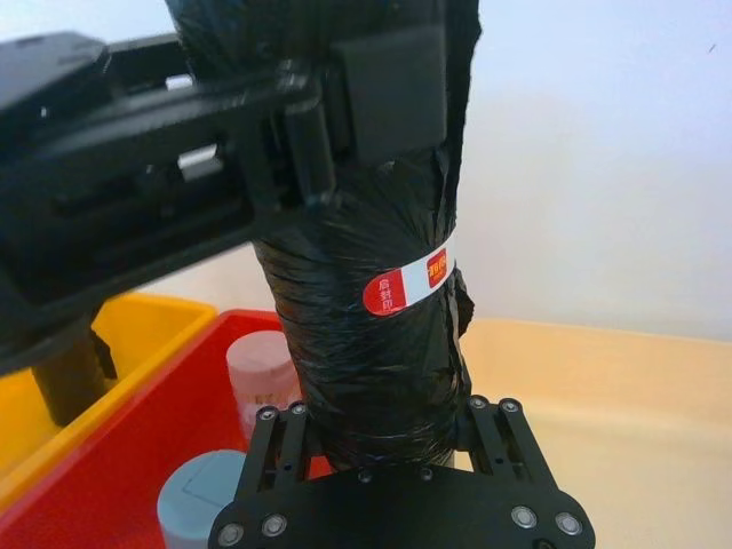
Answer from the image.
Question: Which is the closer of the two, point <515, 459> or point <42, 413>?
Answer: point <515, 459>

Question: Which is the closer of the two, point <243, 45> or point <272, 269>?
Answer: point <243, 45>

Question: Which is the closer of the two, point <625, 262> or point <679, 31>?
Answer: point <679, 31>

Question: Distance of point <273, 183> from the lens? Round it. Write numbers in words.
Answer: seven centimetres

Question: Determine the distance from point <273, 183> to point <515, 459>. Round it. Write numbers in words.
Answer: eleven centimetres

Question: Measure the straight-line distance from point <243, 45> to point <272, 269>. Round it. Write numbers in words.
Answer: five centimetres

